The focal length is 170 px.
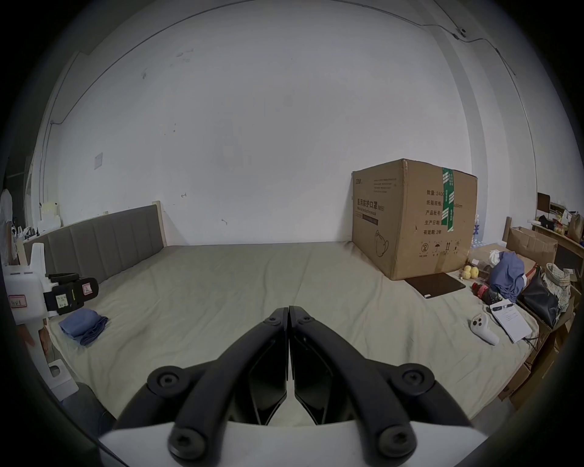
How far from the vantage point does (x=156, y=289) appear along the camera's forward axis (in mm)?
573

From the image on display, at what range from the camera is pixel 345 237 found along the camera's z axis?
123.3 centimetres

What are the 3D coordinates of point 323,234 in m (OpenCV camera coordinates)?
(0.223, 0.002, 1.226)

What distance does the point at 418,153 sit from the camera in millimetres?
1049

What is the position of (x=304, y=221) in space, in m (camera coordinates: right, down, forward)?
(0.084, -0.087, 1.202)

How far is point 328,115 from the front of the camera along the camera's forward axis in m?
1.008

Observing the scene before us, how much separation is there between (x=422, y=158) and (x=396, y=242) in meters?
1.011

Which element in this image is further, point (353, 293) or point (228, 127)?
point (228, 127)

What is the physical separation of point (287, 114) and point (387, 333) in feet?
4.261

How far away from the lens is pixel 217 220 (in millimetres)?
1195

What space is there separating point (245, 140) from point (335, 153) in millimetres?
628

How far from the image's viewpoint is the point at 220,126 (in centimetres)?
102.2

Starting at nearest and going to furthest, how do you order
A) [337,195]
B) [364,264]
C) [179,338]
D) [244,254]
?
[179,338] < [364,264] < [244,254] < [337,195]

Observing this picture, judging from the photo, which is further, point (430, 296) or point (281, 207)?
point (281, 207)

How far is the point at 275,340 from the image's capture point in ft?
0.242

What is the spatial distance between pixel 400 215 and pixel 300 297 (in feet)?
1.612

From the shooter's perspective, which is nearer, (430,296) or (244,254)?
(430,296)

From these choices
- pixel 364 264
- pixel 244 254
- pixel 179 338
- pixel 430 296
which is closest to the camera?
pixel 179 338

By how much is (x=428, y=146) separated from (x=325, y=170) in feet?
3.154

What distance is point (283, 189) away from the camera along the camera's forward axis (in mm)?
1147

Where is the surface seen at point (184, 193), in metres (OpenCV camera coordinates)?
(-0.826, -0.308, 1.140)

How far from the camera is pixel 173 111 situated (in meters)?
0.960

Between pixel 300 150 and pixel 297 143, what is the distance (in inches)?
2.31
